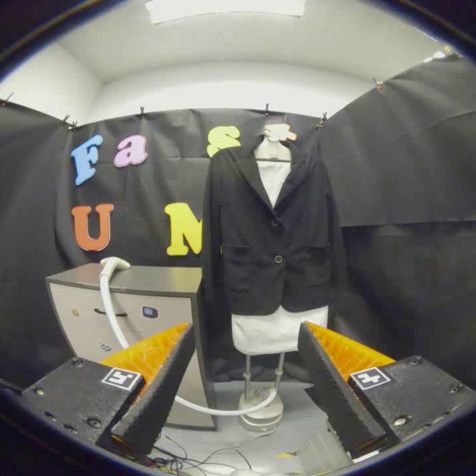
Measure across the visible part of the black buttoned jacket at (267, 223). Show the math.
Physical size ≈ 45.3 cm
Edge pixels: (202, 227), (339, 220)
Apparent size = √((339 − 202)² + (227 − 220)²) = 137 px
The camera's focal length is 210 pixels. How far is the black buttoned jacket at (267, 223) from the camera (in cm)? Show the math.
Distance = focal length × physical size ÷ apparent size = 210 × 45.3 ÷ 137 = 69.4 cm
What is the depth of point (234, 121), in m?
1.071
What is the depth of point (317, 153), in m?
1.153
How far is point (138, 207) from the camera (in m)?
1.009
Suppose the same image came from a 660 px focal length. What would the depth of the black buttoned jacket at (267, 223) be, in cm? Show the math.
Distance = focal length × physical size ÷ apparent size = 660 × 45.3 ÷ 137 = 218.2 cm
